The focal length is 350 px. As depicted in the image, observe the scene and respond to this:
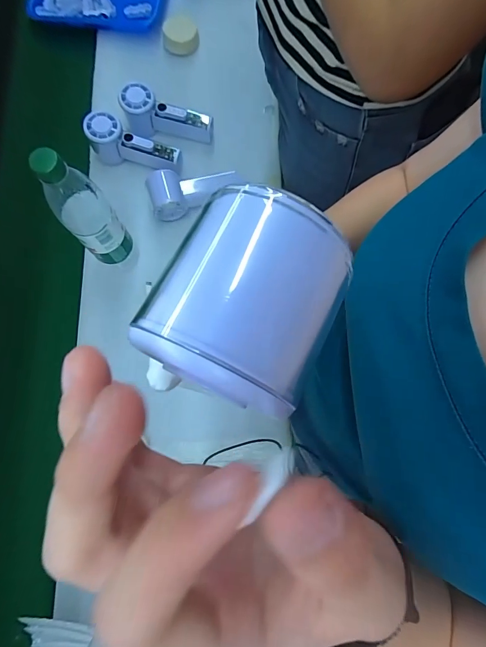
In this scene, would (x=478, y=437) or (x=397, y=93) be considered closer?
(x=478, y=437)

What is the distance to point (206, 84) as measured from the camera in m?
0.783

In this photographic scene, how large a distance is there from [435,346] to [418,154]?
22.5 cm

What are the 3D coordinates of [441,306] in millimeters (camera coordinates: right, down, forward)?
(93, -7, 160)

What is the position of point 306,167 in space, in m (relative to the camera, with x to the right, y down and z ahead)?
(0.092, -0.222, 0.519)

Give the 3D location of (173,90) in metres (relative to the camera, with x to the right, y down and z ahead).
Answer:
(-0.145, -0.487, 0.782)

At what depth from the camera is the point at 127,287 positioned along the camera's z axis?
590mm

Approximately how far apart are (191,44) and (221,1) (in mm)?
157

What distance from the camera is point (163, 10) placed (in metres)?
0.728

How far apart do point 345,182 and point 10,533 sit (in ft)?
4.517

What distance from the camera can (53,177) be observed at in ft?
1.258

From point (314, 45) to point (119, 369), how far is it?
1.708 ft

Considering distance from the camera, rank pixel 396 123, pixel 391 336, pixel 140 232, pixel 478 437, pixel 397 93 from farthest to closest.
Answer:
pixel 140 232 → pixel 396 123 → pixel 397 93 → pixel 391 336 → pixel 478 437

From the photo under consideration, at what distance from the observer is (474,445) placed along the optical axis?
14.1 centimetres

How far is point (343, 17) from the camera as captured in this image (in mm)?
288

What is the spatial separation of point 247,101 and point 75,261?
532 mm

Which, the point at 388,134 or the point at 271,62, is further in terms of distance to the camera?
the point at 271,62

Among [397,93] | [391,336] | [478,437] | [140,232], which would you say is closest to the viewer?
[478,437]

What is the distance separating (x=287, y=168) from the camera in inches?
22.68

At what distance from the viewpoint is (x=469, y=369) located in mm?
147

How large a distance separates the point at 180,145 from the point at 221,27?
30.3 centimetres

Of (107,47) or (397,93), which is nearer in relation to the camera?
(397,93)

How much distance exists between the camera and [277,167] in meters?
0.631
